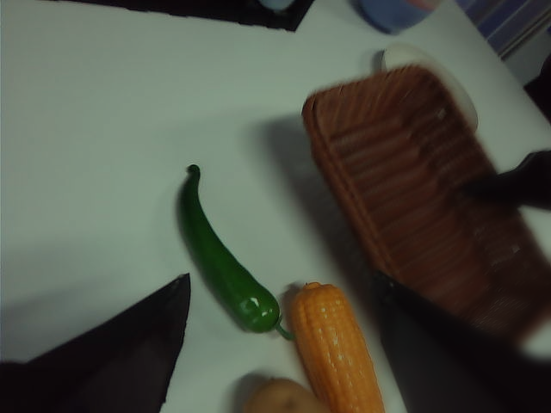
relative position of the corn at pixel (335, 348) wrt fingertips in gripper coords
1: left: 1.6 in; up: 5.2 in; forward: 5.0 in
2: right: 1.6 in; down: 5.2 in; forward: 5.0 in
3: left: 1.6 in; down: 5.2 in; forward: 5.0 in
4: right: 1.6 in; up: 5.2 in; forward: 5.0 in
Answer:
2: right: 1.6 in; down: 5.2 in; forward: 5.0 in
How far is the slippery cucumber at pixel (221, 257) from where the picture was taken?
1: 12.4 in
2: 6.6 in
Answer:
1: 12.4 in
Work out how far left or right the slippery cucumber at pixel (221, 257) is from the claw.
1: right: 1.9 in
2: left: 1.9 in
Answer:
2: left: 1.9 in
